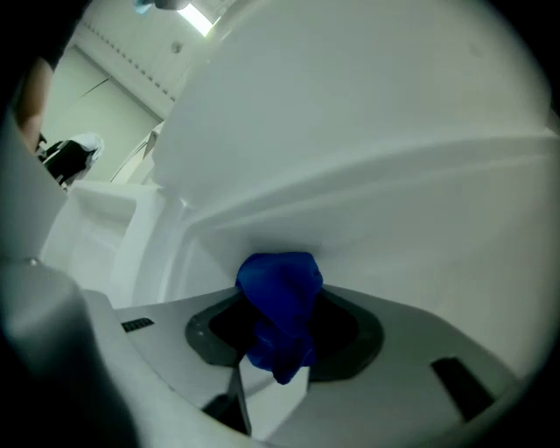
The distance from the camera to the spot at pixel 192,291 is 75 millimetres.
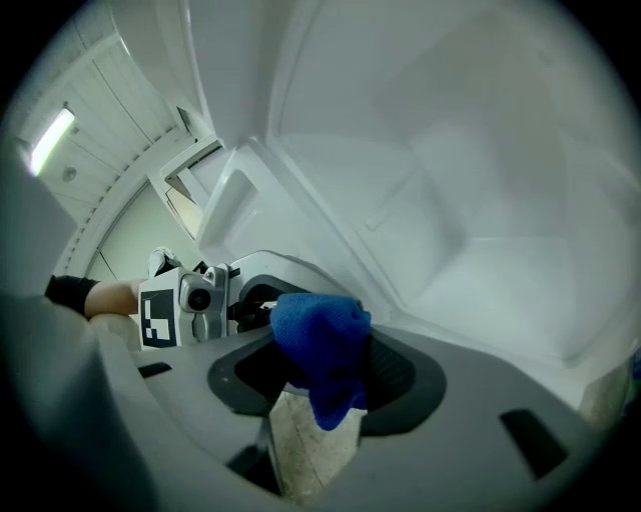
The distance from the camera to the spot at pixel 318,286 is 102 millimetres.
